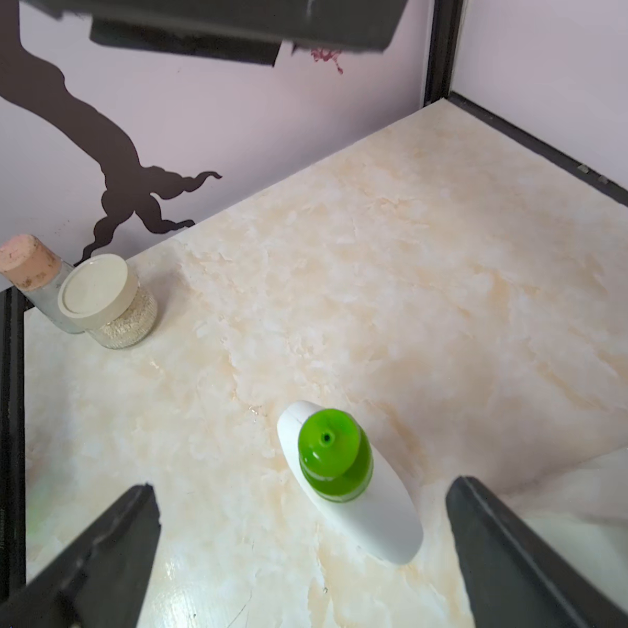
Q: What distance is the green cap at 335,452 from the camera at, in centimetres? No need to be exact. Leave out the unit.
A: 13
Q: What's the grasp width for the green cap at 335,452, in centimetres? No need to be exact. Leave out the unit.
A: 3
